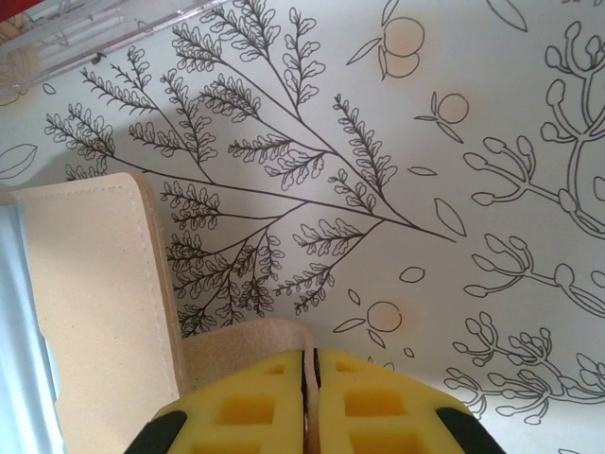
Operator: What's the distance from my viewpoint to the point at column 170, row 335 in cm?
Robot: Close to 8.5 centimeters.
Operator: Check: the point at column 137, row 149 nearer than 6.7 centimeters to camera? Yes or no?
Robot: No.
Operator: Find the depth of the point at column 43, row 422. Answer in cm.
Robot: About 11.9 centimeters.
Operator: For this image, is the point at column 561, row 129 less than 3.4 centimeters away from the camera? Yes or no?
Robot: No.
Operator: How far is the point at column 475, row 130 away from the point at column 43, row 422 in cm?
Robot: ~15.6 centimeters
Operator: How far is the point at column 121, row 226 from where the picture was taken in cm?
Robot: Maybe 8.3 centimeters.
